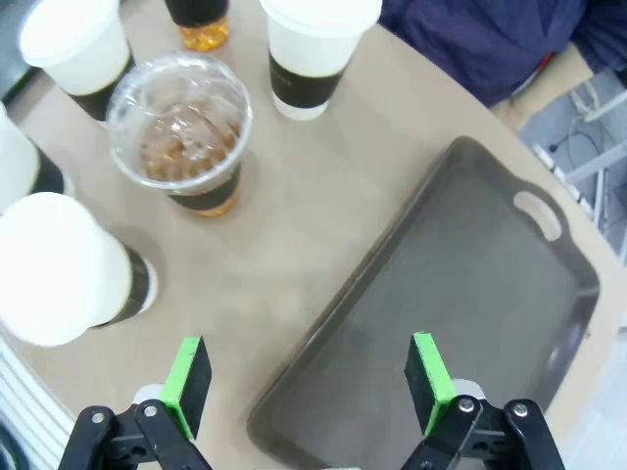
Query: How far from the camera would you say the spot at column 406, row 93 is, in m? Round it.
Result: 0.39m
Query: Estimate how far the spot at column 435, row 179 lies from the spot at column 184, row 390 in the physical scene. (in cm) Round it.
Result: 33cm
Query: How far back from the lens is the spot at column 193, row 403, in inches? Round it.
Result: 4in
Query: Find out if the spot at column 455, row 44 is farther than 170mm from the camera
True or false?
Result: true
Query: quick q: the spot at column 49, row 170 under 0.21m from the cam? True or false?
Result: false
